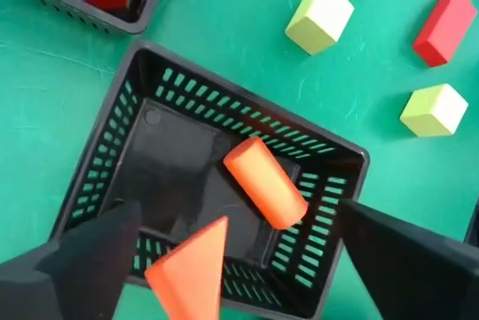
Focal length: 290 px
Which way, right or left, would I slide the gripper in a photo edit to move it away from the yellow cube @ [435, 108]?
left
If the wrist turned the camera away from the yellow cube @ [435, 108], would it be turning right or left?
left
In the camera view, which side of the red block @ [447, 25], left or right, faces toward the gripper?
left
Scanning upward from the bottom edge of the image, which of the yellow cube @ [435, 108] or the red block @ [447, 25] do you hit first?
the yellow cube
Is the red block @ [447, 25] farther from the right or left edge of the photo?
left
